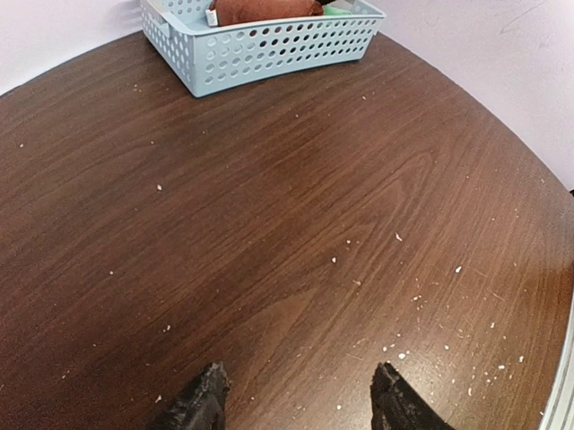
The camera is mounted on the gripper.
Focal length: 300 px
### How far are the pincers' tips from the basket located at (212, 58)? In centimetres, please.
roughly 27.5 cm

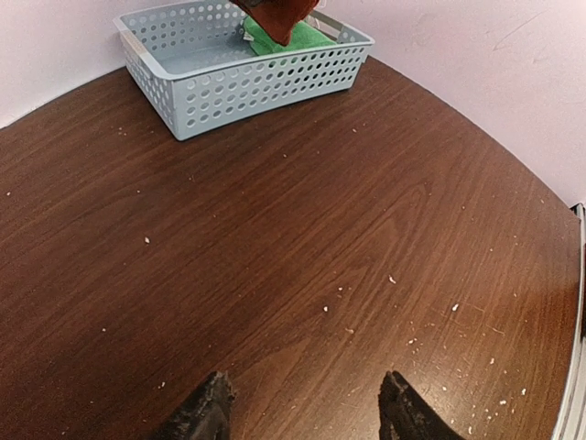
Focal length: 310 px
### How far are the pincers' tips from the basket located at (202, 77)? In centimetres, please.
roughly 25.5 cm

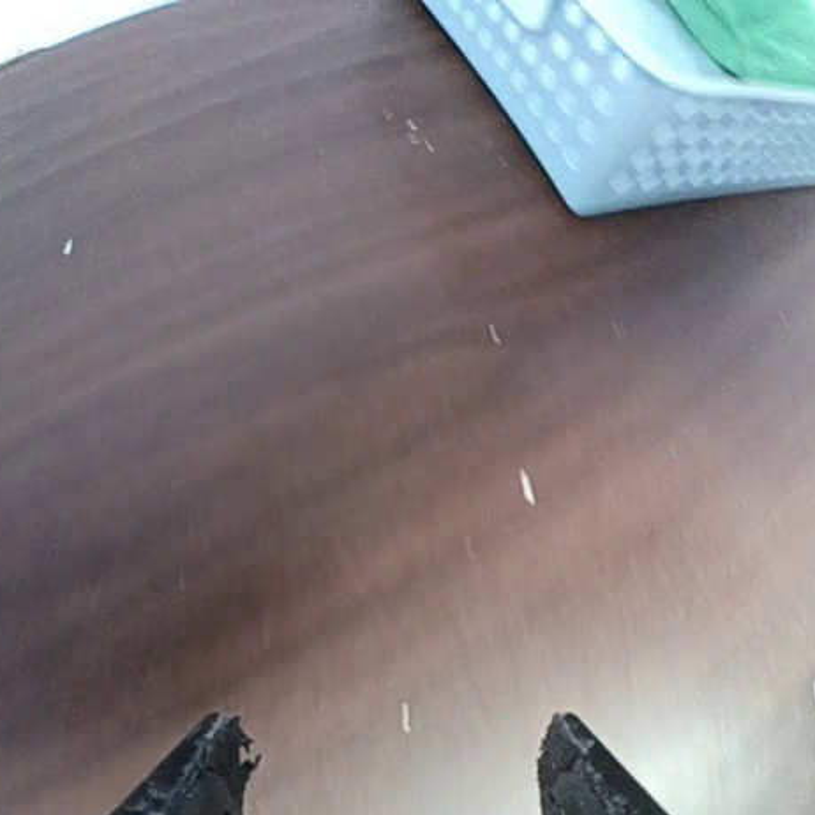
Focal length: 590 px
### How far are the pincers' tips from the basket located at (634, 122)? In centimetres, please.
roughly 19.2 cm

